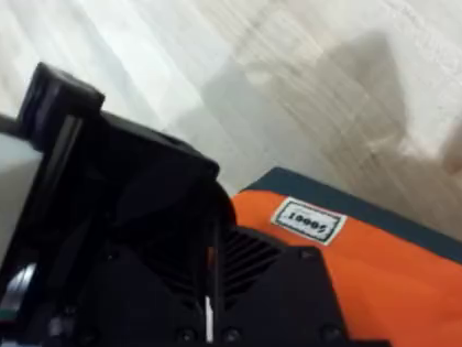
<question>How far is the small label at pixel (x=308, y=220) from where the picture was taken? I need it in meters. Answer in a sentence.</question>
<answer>Along the camera's viewing axis, the small label at pixel (x=308, y=220) is 0.218 meters out.</answer>
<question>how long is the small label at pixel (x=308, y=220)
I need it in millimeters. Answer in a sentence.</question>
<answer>The maximum extent of the small label at pixel (x=308, y=220) is roughly 35 millimeters.</answer>
